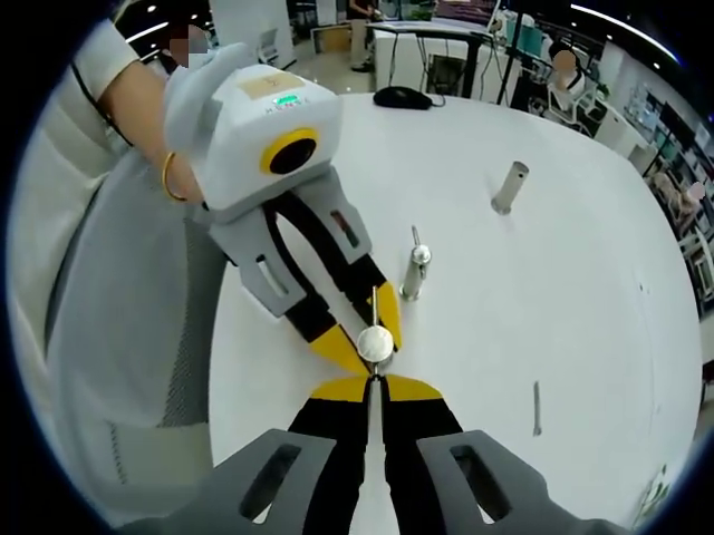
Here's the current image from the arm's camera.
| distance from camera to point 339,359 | 0.129 m |
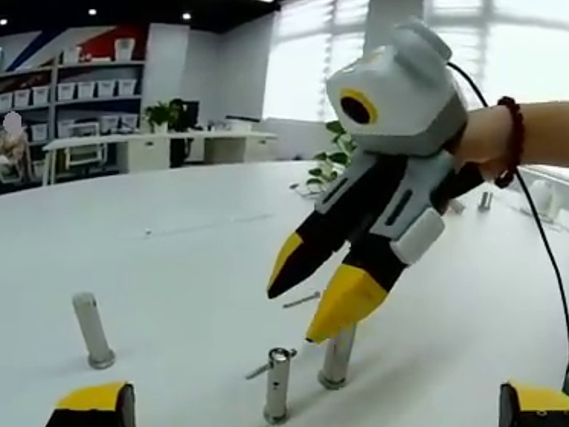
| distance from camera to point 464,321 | 0.323 m |
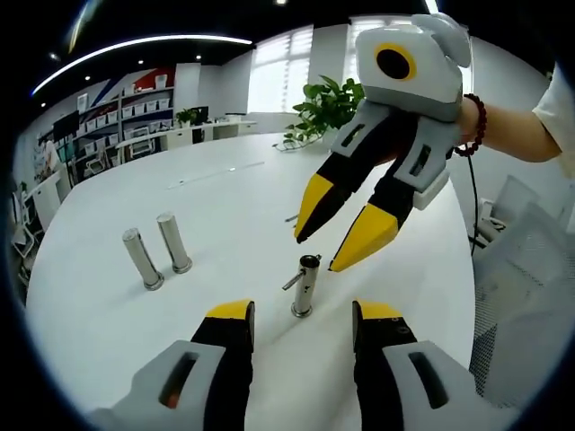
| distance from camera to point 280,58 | 2.644 m |
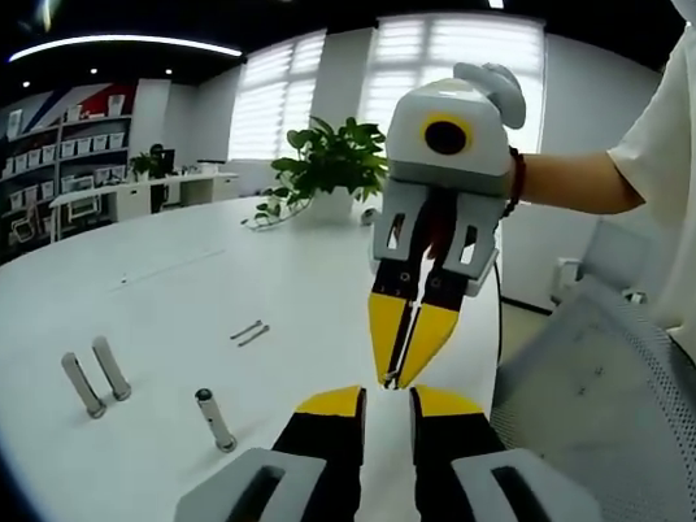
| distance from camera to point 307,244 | 0.678 m |
